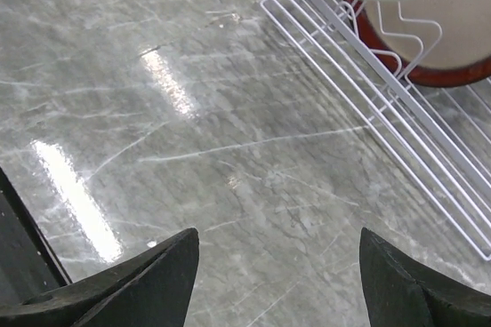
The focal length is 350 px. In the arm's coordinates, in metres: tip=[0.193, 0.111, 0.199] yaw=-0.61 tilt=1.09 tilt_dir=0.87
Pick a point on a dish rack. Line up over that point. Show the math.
Dish rack: at (481, 147)
Spot straight below the gripper: (253, 255)
Gap right in the image ≈ 0.268 m
Gap up in the image ≈ 0.129 m
Image right, in the arm's axes = (cos(yaw), sin(yaw)) = (cos(-0.61), sin(-0.61)) = (0.820, -0.573)
Image up, in the arm's axes = (-sin(yaw), cos(yaw)) = (0.573, 0.820)
Move = gap right * image right + gap up * image up = 0.268 * (0.820, -0.573) + 0.129 * (0.573, 0.820) = (0.294, -0.048) m
Target = tip + move = (0.193, 0.111) + (0.294, -0.048) = (0.487, 0.063) m
Length of the move = sqrt(0.294^2 + (-0.048)^2) = 0.298 m
Lined up before the move (within 0.02 m)? 0.298 >= 0.02, so no
